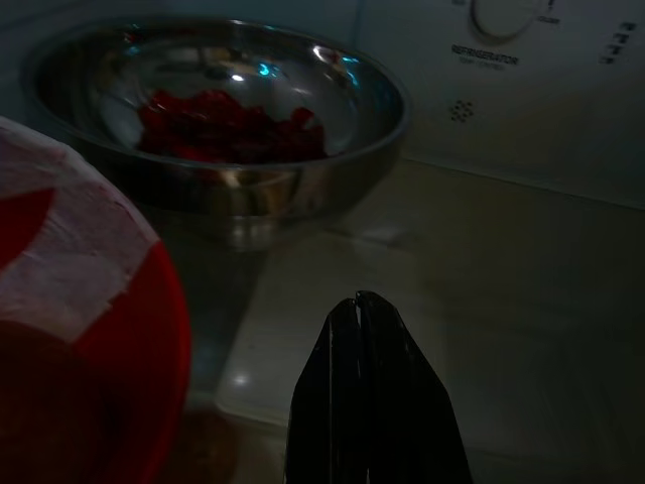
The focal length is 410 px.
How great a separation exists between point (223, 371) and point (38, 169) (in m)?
0.18

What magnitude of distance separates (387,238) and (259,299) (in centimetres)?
14.4

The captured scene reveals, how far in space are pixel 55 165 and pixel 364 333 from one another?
5.48 inches

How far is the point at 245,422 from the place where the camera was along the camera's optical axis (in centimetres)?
26.3

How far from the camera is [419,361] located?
0.255 feet

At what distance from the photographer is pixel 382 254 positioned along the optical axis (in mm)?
389

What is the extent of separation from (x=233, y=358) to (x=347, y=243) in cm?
15.1

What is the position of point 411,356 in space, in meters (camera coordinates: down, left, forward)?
(0.023, -0.017, 0.078)

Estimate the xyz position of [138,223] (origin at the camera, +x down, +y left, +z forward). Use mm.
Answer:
(-5, 69, 153)

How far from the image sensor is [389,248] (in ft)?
1.30

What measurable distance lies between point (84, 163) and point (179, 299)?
7.0 cm

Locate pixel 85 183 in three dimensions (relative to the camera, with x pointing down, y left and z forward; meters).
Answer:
(-0.020, 0.089, 0.154)

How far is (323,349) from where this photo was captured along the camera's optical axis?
0.08 metres

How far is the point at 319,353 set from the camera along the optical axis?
83 mm

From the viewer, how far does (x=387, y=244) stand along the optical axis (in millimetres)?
397

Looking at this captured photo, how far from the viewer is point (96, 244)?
0.565ft

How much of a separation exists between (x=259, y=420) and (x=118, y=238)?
16.0 centimetres

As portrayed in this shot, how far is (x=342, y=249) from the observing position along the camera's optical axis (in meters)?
0.38
